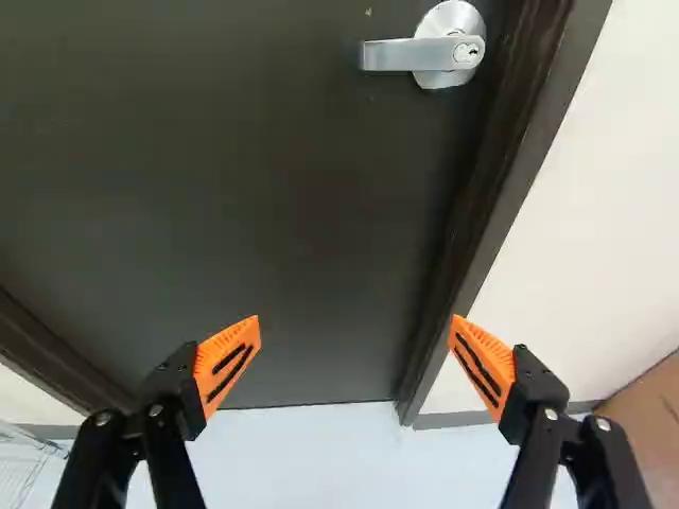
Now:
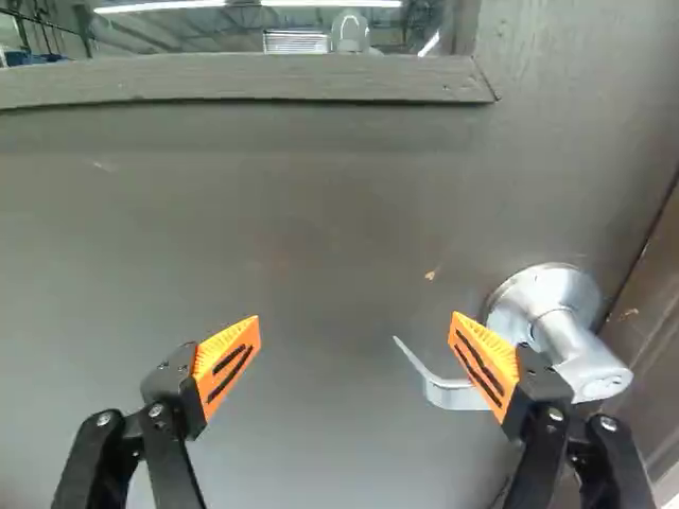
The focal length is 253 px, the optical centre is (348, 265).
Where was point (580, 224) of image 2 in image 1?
out of view
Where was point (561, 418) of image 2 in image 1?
on the gripper
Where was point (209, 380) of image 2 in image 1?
on the gripper
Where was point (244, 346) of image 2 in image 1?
on the gripper
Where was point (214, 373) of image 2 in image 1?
on the gripper
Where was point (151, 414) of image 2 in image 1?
on the gripper
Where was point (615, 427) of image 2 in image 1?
on the gripper
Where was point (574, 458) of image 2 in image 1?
on the gripper
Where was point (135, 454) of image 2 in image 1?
on the gripper
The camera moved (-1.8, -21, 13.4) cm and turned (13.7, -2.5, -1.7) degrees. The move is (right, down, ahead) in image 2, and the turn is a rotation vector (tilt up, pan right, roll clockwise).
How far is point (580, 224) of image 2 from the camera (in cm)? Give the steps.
Same point in image 1: out of view, so can't triangulate
Estimated depth ≈ 17.3 cm
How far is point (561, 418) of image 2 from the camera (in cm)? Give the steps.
Same point in image 1: it moves with the camera, so can't triangulate
Estimated depth ≈ 10.4 cm
